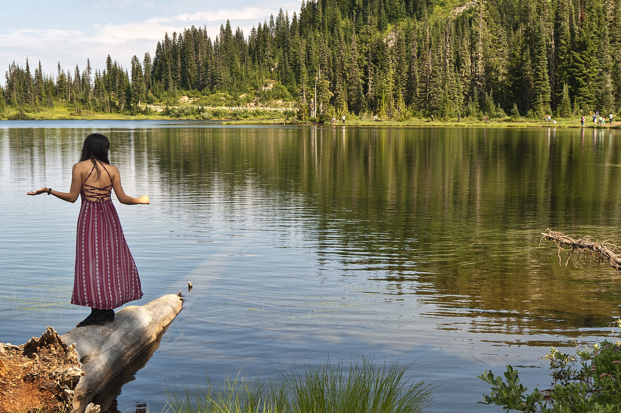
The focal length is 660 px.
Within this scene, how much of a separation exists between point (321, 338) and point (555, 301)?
18.2 feet

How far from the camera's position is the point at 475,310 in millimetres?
13431

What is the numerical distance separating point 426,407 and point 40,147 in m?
73.0

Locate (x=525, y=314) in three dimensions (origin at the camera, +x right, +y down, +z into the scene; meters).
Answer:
(4.33, 2.18, 13.04)

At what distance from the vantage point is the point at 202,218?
84.9 feet

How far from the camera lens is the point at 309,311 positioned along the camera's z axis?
1339 cm

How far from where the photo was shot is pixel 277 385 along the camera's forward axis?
353 inches

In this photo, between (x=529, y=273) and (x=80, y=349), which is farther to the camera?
(x=529, y=273)

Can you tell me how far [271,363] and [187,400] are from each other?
9.37 ft

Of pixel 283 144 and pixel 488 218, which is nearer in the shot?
pixel 488 218

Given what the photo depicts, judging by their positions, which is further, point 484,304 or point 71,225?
point 71,225

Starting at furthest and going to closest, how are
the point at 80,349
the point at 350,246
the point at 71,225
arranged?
1. the point at 71,225
2. the point at 350,246
3. the point at 80,349

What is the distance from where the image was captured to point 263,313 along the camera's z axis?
13.3 m

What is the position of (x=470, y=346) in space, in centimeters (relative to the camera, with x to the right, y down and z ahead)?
(275, 240, 1111)

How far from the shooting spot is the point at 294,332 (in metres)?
12.0

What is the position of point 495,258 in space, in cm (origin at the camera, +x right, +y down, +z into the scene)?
(514, 145, 1807)

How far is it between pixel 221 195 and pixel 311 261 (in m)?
15.4

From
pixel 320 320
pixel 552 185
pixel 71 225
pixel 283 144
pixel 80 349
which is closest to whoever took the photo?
pixel 80 349

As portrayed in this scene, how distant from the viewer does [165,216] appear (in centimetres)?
2669

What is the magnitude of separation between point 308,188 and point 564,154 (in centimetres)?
2985

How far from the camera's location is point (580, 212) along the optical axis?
26124 mm

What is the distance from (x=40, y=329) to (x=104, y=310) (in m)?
2.73

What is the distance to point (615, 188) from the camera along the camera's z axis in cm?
3280
